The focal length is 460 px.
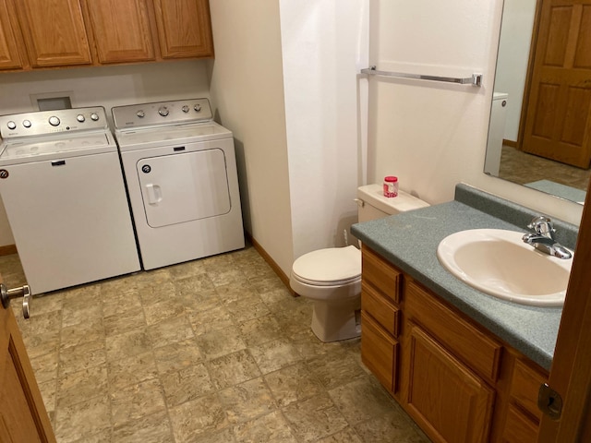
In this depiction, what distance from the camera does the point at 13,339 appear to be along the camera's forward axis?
1.21 m

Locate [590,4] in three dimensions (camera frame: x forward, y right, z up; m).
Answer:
(1.42, 0.91, 0.67)

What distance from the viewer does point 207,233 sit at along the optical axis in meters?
3.34

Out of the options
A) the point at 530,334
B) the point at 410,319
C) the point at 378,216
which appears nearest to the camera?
the point at 530,334

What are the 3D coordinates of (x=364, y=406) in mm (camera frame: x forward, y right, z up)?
(2006, 301, -809)

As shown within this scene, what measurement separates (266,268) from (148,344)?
1010mm

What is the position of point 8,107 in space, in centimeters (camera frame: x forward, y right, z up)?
(328, -205, 82)

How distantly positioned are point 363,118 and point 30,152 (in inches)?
79.3

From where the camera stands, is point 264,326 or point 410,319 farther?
point 264,326

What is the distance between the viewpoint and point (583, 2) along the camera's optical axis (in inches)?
56.5

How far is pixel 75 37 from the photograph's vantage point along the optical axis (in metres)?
3.00

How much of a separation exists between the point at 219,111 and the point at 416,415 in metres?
2.71

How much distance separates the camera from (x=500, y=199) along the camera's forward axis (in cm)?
179

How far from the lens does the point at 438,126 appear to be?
207cm

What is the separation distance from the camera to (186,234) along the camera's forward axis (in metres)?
3.28

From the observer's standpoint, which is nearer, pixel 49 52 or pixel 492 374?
pixel 492 374

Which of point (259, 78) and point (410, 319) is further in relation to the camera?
point (259, 78)

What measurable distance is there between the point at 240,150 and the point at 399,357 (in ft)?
6.67

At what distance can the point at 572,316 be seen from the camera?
642 mm

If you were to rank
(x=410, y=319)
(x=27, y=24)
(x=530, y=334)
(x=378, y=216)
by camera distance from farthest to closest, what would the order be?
(x=27, y=24), (x=378, y=216), (x=410, y=319), (x=530, y=334)

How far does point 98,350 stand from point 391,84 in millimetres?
2082

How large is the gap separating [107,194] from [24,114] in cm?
87

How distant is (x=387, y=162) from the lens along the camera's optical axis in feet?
8.24
